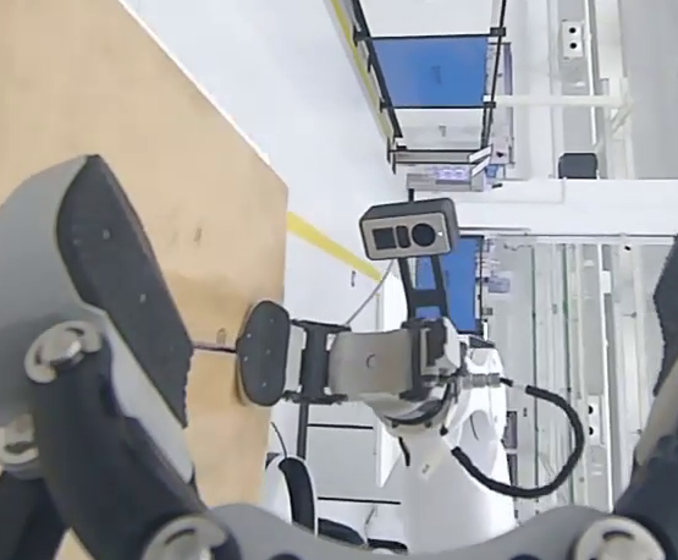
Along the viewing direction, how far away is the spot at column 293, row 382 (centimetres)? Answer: Somewhere near 37.9 cm.
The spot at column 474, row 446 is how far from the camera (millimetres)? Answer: Depth: 480 mm.
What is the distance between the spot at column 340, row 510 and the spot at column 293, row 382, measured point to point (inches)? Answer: ~110.6 in
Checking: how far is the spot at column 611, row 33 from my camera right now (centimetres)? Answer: 589.9 cm.
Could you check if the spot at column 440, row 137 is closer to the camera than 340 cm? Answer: no
